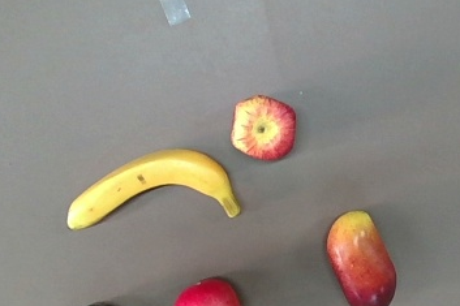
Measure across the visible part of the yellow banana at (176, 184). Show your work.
True size ≈ 16.0 cm
Edges: (82, 192), (229, 181)
Size in pixels = √((229 - 82)² + (192 - 181)²) = 147 px
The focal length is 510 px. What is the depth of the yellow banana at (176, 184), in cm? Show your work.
Depth = focal length × true size / size in pixels = 510 × 16.0 / 147 = 55.5 cm
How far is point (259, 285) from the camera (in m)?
0.596
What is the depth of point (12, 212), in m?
0.573
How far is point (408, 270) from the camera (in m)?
0.595
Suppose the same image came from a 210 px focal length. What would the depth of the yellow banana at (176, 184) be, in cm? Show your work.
Depth = focal length × true size / size in pixels = 210 × 16.0 / 147 = 22.9 cm
